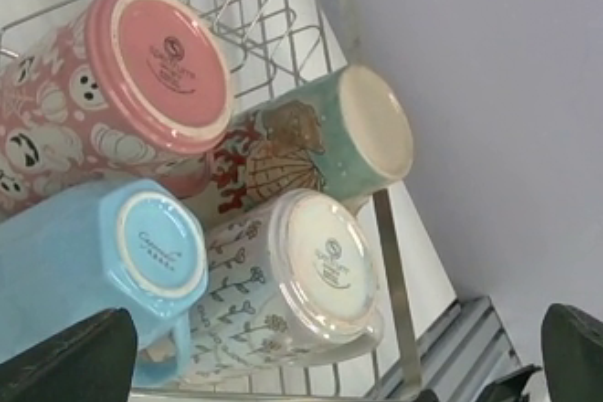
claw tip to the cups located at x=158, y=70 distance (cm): 22
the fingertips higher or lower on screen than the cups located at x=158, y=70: lower
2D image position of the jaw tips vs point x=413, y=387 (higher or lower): higher
